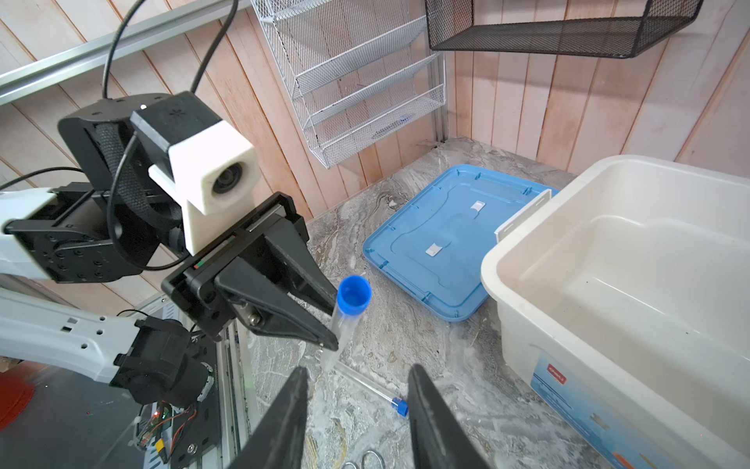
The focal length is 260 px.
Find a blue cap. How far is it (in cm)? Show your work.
Pixel: (355, 292)
Opposite edges: (338, 292), (370, 298)
Apparent size = sqrt((370 - 338)^2 + (298 - 292)^2) = 33 px
Actual size: about 1.5 cm
Depth = focal length * actual size / apparent size = 260 * 1.5 / 33 = 11.8 cm
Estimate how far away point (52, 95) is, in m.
0.427
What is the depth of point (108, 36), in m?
0.407
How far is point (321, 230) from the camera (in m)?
0.641
